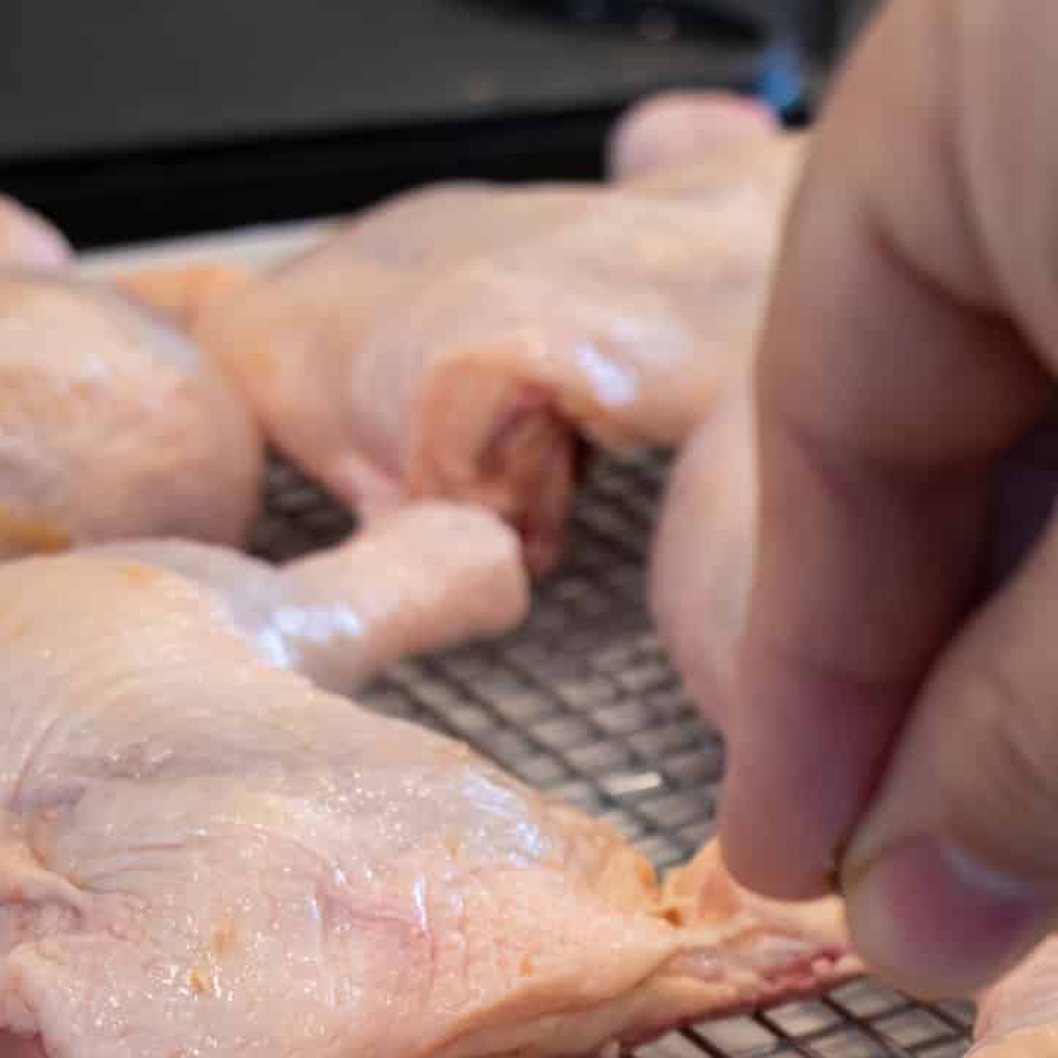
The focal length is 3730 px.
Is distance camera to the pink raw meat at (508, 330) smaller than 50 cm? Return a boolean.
False
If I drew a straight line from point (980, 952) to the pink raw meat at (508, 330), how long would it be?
51.1 cm
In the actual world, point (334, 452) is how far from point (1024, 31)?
60.2 cm
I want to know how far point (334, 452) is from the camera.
103.9 cm
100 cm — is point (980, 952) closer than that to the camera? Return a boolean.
True
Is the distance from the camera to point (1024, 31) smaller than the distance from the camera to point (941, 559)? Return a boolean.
True
